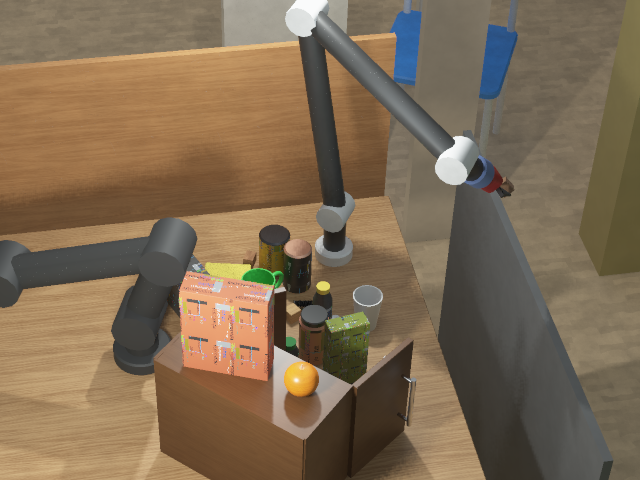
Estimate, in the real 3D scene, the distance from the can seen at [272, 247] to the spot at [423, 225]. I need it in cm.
158
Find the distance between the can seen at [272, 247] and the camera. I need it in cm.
329
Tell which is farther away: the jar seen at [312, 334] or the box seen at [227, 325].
jar
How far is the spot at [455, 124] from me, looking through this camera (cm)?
453
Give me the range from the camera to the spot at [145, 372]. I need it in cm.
311
